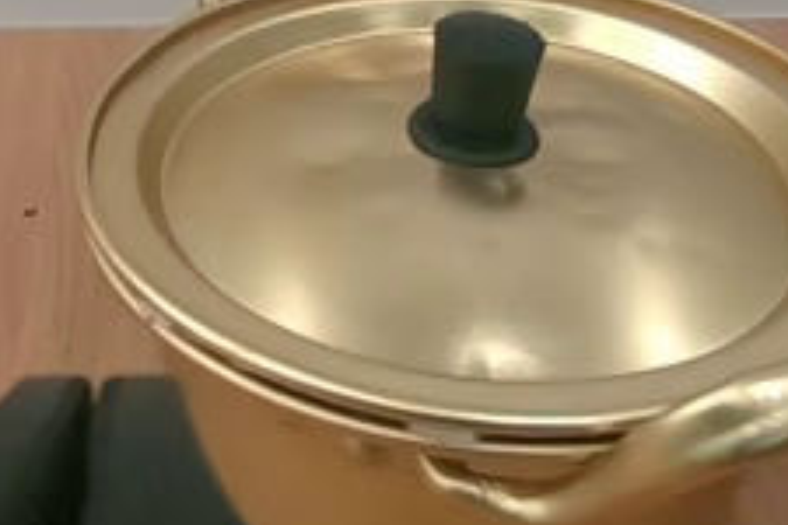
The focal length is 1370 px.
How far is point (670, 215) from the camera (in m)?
0.270
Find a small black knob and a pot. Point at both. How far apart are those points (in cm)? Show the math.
Small black knob: pixel (474, 120), depth ≈ 27.8 cm
Pot: pixel (495, 257), depth ≈ 25.9 cm
Difference across the image ≈ 2.5 cm
Depth difference = 27.8 − 25.9 = 1.9 cm
Distance = √(difference across the image² + depth difference²) = √(2.5² + 1.9²) = 3.1 cm
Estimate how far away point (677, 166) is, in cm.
28.7
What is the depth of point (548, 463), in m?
0.221
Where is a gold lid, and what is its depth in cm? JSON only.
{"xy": [698, 225], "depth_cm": 26.8}
